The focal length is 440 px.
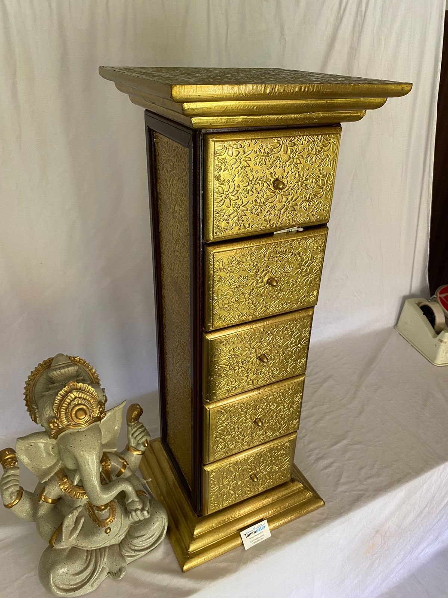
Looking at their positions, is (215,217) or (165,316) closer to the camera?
(215,217)

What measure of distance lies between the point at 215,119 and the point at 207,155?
0.17 feet

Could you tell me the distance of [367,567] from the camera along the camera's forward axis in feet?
3.95

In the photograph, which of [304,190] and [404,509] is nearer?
[304,190]

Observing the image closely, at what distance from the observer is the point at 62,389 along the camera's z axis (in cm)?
80

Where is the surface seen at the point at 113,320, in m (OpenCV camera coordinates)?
(-0.35, 0.07, 1.40)

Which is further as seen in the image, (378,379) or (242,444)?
(378,379)

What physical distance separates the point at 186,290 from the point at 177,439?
0.46m

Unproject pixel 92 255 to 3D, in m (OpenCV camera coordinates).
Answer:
(-0.38, -0.12, 1.28)

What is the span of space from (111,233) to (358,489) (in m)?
0.98

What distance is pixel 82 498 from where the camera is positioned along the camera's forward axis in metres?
0.90

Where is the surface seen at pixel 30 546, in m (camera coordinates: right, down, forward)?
(-0.47, 0.59, 1.07)

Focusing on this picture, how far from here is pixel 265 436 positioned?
3.31 ft

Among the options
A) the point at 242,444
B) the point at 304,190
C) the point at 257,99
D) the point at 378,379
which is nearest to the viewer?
the point at 257,99

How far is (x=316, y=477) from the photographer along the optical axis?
124 cm

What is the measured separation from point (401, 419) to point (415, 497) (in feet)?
0.94

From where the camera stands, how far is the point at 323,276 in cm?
173

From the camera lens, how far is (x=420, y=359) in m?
1.78

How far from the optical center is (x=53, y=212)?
1.17m

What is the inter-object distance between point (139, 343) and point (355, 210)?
3.03 feet

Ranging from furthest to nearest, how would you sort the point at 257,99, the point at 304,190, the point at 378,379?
the point at 378,379 → the point at 304,190 → the point at 257,99

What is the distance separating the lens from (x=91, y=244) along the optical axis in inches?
49.6

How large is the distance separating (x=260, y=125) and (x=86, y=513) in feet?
2.76
